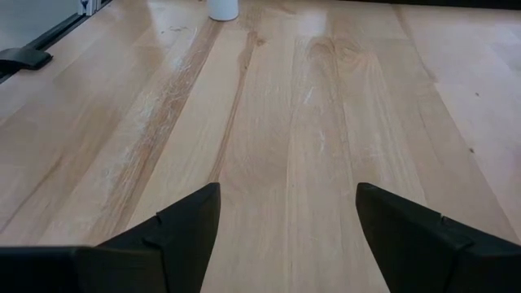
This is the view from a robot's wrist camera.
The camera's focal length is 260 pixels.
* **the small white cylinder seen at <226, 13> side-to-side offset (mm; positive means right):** -57
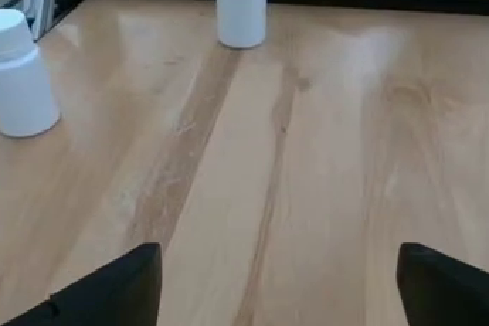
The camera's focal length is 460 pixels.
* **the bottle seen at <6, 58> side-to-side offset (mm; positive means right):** -142
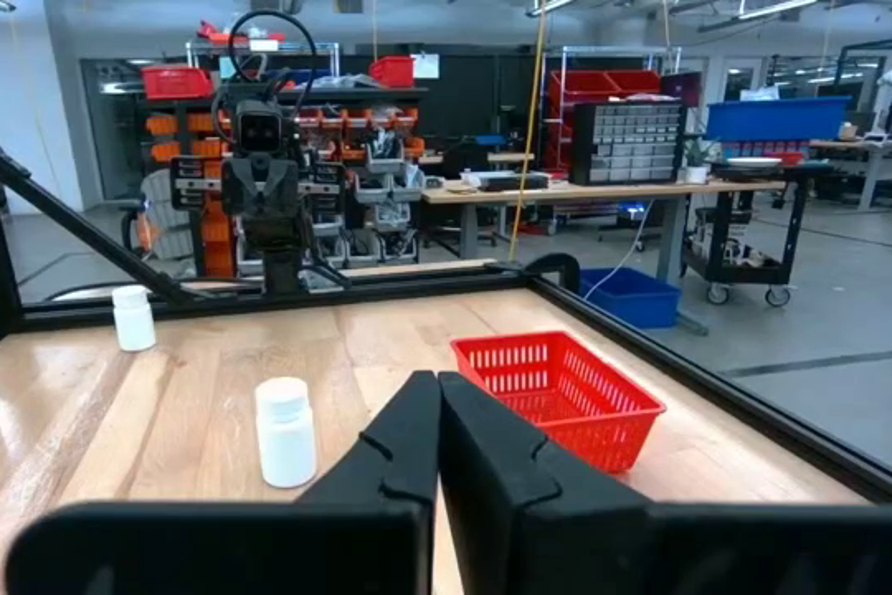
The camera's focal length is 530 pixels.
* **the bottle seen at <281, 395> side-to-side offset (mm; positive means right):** -79
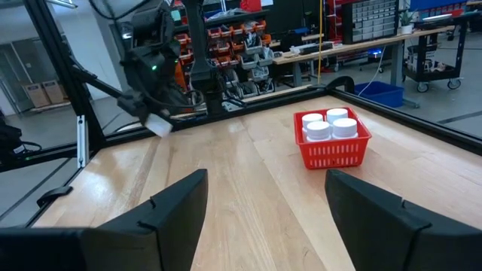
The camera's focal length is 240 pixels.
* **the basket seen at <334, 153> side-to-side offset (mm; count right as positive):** 138
